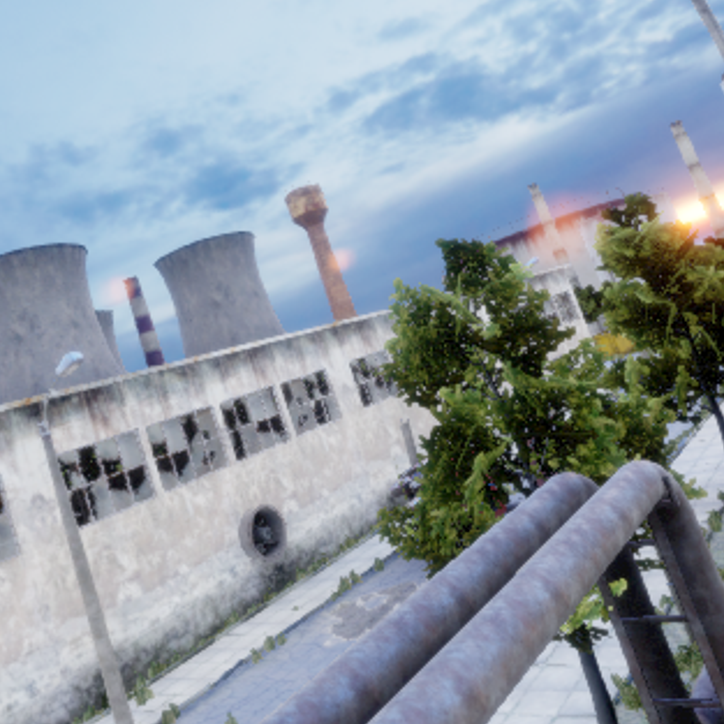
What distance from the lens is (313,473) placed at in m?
34.9

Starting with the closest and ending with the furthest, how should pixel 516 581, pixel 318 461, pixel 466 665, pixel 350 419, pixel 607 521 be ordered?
pixel 466 665
pixel 516 581
pixel 607 521
pixel 318 461
pixel 350 419

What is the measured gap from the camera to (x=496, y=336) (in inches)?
554

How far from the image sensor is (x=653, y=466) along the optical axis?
11.0 metres

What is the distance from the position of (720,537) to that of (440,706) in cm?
2008

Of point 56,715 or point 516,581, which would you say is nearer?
point 516,581

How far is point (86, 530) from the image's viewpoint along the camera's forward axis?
24.9 metres

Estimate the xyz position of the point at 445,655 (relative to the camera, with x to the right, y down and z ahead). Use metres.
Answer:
(0.59, 2.33, 6.49)

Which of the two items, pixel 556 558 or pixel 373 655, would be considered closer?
pixel 373 655

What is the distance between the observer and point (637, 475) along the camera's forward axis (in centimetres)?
1057

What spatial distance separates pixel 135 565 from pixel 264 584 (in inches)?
251

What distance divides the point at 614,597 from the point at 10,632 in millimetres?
18234

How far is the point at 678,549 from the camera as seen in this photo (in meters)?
11.4

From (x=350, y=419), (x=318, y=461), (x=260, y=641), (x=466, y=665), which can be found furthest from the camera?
(x=350, y=419)

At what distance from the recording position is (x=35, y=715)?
22186mm

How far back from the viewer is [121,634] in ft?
82.3

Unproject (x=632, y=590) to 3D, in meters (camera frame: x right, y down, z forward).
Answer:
(3.74, 3.21, 11.95)

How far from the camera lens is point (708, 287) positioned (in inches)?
979

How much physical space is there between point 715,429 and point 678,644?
830 inches

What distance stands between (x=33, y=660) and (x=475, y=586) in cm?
1910

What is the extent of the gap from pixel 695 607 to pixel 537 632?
190 inches

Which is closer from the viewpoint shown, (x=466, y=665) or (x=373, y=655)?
(x=466, y=665)

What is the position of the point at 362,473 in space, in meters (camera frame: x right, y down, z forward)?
(-0.36, 5.30, 37.74)
